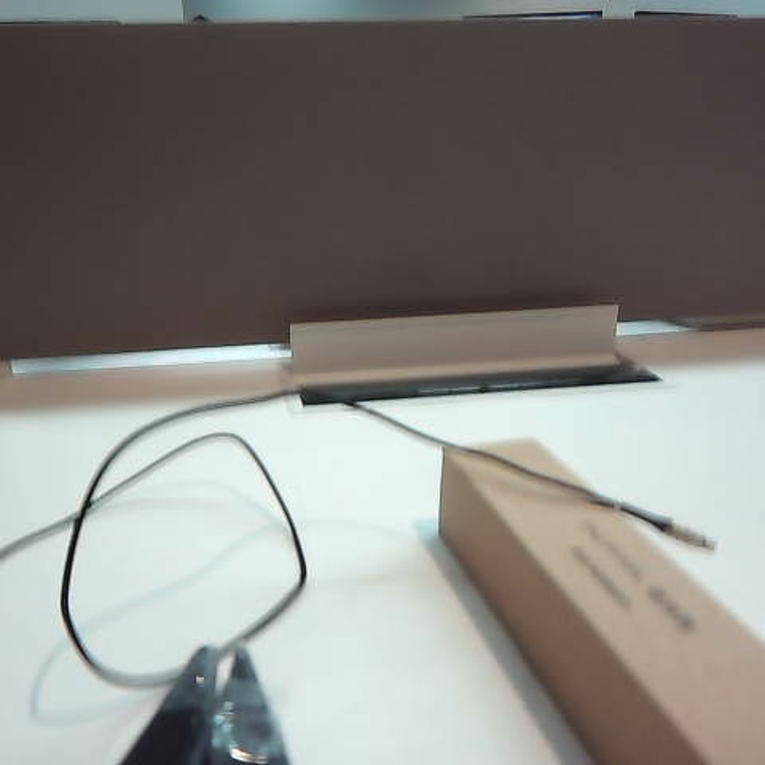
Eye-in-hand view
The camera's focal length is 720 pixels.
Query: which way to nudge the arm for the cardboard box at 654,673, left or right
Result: Right, as far as I can tell.
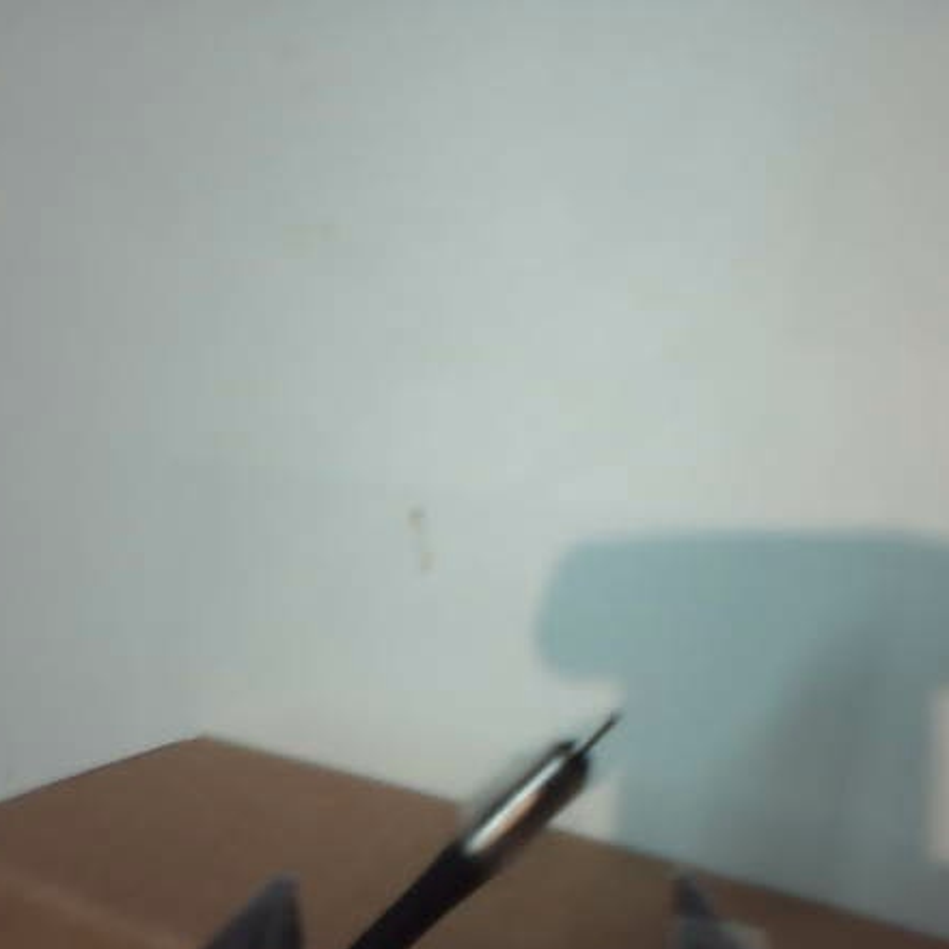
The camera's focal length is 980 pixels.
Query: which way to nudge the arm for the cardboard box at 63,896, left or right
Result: Left, as far as I can tell.
